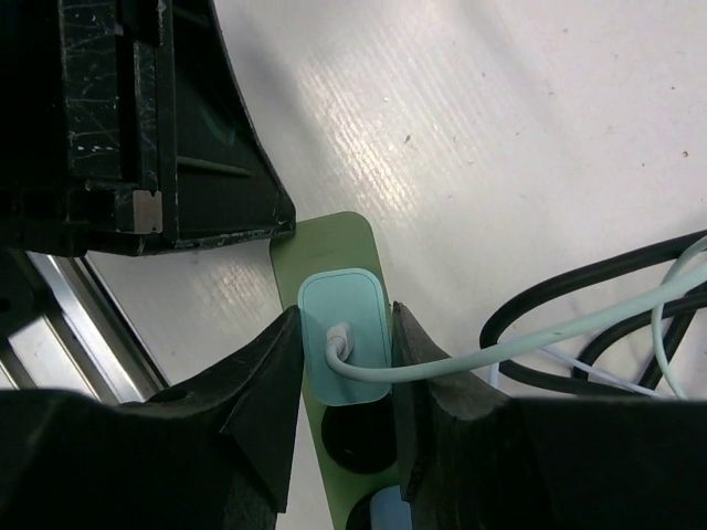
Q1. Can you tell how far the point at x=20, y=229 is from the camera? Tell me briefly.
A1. Depth: 3.3 in.

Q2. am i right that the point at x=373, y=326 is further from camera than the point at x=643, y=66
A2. no

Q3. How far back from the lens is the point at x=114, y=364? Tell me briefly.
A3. 7.8 in or so.

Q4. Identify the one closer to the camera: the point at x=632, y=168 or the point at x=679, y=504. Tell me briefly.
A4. The point at x=679, y=504 is closer.

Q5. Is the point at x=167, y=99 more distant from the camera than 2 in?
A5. yes

